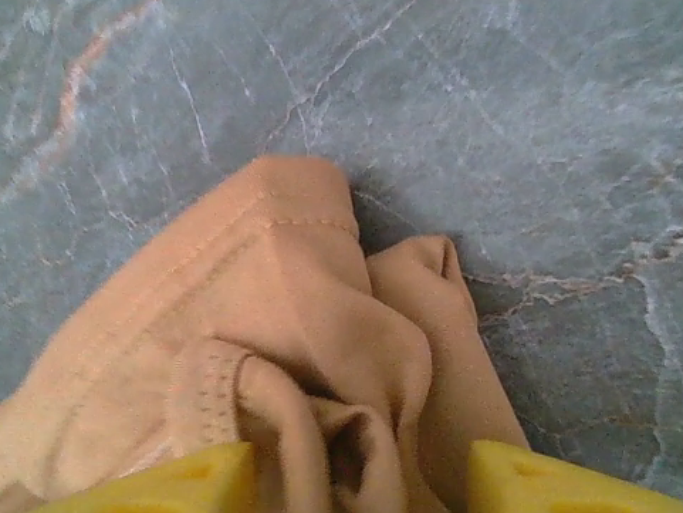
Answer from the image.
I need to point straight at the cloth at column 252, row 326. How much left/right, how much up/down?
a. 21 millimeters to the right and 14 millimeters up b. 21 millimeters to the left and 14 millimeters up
b.
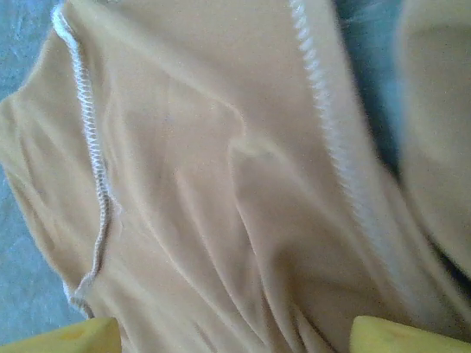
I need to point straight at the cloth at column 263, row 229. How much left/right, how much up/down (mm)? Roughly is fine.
9 millimeters to the right and 16 millimeters up
